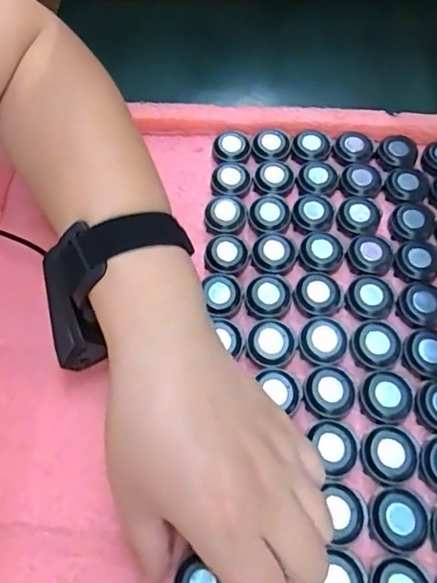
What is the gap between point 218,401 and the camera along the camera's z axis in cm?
25.3

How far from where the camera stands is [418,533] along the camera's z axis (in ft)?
0.980

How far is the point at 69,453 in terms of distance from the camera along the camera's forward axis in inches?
12.70

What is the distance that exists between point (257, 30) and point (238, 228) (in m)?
0.269

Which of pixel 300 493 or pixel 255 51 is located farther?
pixel 255 51

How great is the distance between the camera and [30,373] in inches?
13.32

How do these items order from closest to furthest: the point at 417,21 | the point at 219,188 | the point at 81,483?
the point at 81,483 < the point at 219,188 < the point at 417,21

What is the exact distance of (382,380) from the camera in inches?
12.90

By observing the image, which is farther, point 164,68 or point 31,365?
point 164,68

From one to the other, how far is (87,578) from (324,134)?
0.320 metres

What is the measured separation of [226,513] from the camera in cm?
23.2

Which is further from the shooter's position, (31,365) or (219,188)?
(219,188)

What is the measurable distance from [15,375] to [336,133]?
11.18 inches

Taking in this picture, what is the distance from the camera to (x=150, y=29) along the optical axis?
527 mm

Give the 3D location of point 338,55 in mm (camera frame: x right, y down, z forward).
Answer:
(125, -246, 529)

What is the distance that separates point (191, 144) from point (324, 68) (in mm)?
214

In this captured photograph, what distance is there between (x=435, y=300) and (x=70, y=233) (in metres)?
0.225

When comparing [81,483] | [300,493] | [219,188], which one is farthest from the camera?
[219,188]

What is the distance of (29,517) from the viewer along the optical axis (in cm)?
31.0

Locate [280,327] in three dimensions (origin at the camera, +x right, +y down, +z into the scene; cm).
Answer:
(3.8, 1.9, 34.2)

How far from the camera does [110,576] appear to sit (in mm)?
300

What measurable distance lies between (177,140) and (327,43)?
22.7 centimetres

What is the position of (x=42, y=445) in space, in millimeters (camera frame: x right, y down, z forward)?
(-102, 85, 324)
